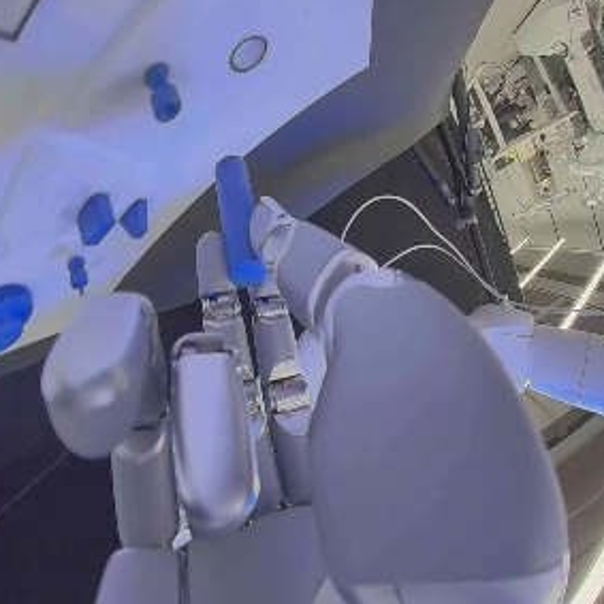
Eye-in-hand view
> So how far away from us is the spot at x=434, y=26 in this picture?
The distance from the camera to the spot at x=434, y=26 is 20 centimetres.
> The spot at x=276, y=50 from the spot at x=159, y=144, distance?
The distance from the spot at x=276, y=50 to the spot at x=159, y=144 is 8 centimetres.
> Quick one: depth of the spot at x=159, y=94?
The spot at x=159, y=94 appears at a camera distance of 11 centimetres.
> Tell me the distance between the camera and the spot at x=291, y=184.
The depth of the spot at x=291, y=184 is 41 centimetres.
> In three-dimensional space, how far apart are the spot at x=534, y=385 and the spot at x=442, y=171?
Straight-line distance, the spot at x=534, y=385 to the spot at x=442, y=171: 47 centimetres.
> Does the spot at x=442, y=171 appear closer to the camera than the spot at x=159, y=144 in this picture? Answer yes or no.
No.
